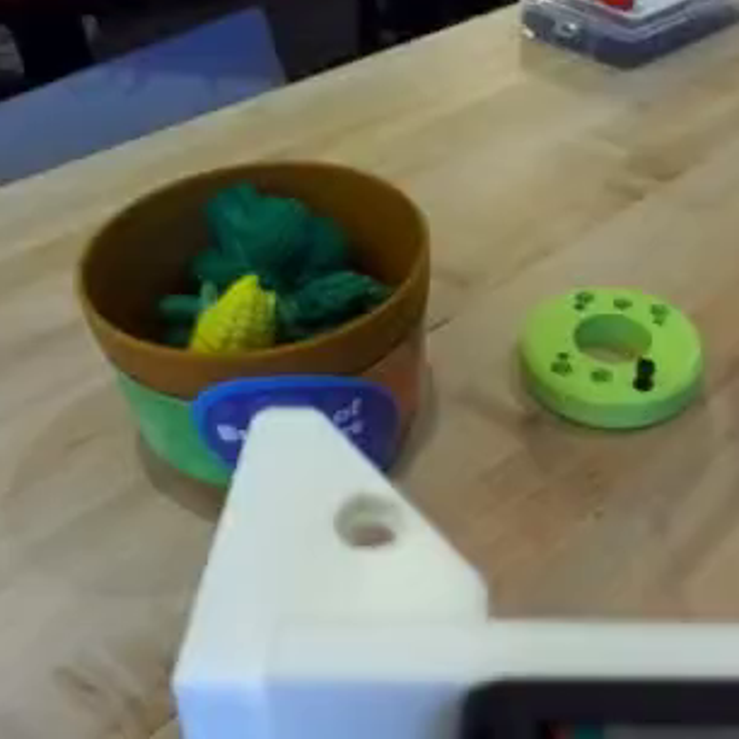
Q1. To pick up the round green disc, how wide is it across (cm)? A rough figure will do. Answer in JSON.
A1. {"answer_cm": 8}

Q2. What distance separates the round green disc from the camera (cm)? A rough figure will do. Answer in JSON.
A2. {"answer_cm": 45}

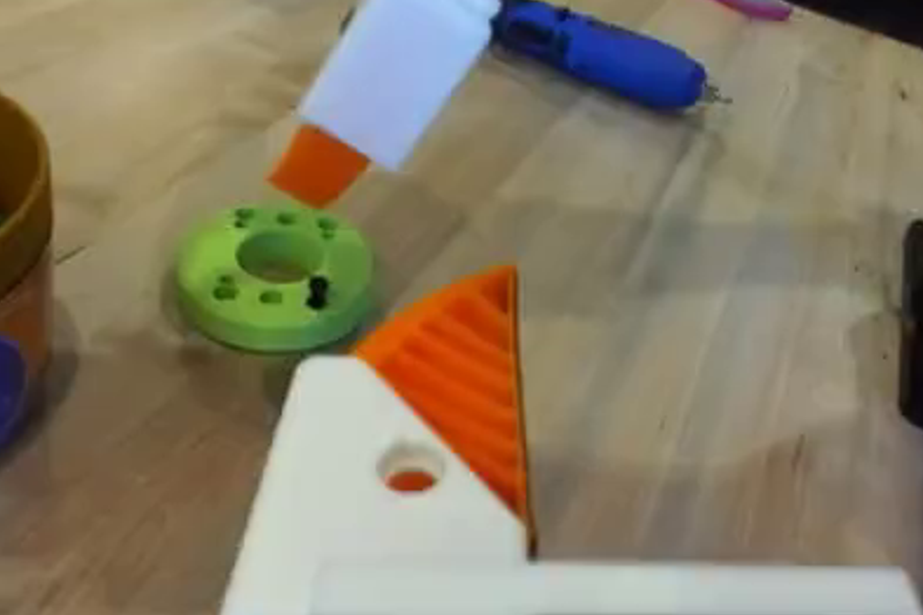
Q3. What distance separates the round green disc at pixel (x=273, y=264) from the camera (cm)? A rough figure will do. Answer in JSON.
A3. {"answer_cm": 41}

